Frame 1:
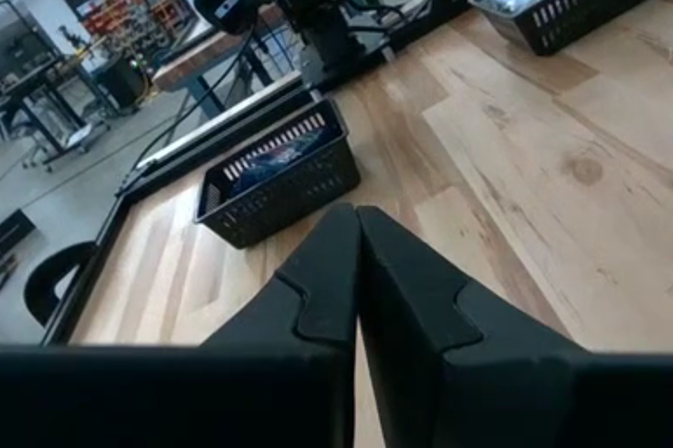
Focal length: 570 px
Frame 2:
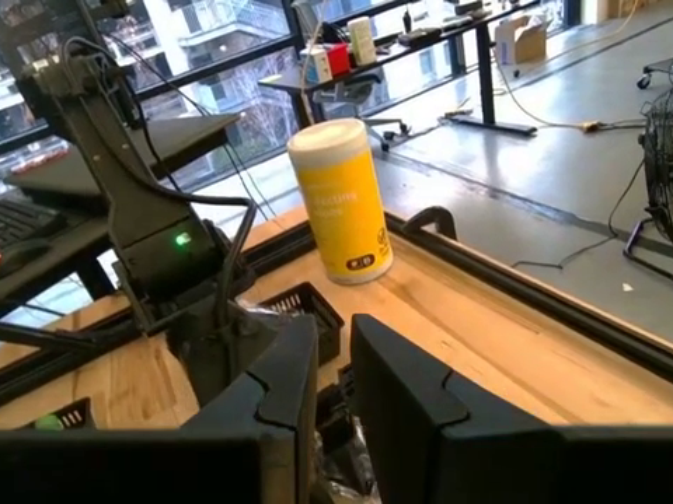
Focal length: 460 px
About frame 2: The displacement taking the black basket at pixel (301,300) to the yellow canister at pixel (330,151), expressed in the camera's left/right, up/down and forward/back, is 3.4 cm right, 18.7 cm up and 4.2 cm back.
